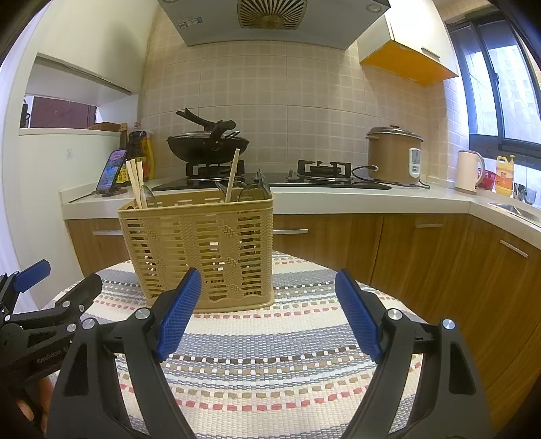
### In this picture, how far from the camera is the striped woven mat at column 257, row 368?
17.6 centimetres

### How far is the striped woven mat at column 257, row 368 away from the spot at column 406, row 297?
71.1 centimetres

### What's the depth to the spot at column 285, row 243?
50.5 centimetres

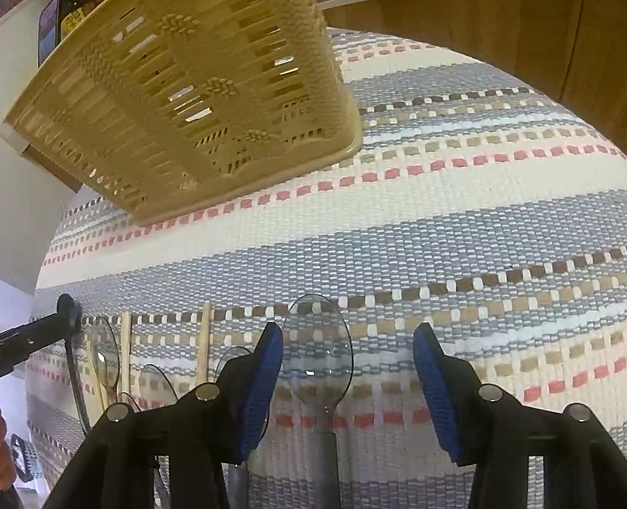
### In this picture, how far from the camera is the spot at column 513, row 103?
16.5 centimetres

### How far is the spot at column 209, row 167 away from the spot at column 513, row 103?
20.3 centimetres

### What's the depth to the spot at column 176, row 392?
16.8 centimetres

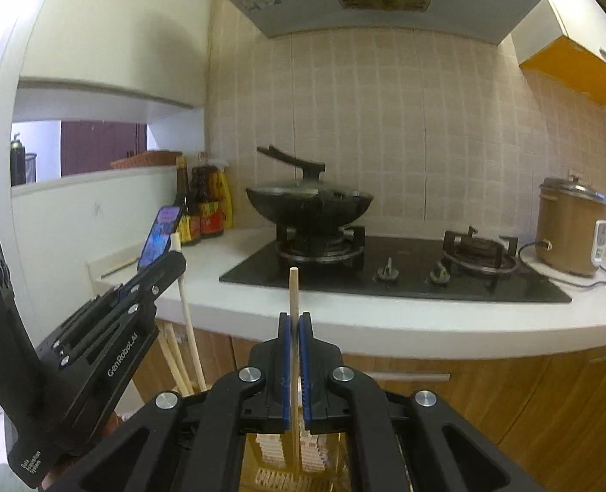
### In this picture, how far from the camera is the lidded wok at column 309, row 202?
49.5 centimetres

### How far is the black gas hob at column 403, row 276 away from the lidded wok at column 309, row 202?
22.7 centimetres

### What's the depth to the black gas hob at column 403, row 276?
47.9 centimetres

